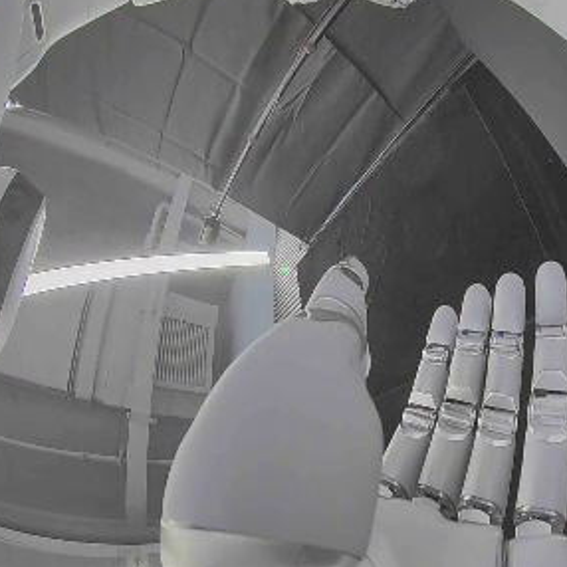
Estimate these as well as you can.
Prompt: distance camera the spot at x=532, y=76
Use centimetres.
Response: around 25.8 centimetres

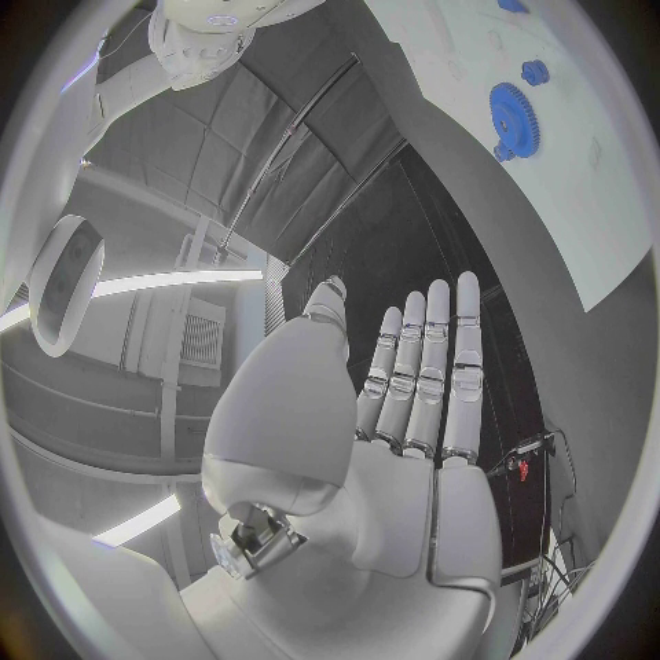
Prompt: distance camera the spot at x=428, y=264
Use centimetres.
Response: around 69.0 centimetres

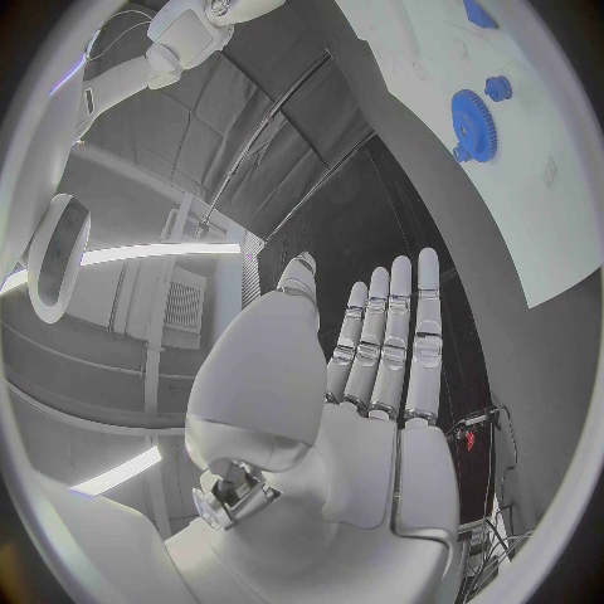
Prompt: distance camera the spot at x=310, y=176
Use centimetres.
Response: around 109.7 centimetres

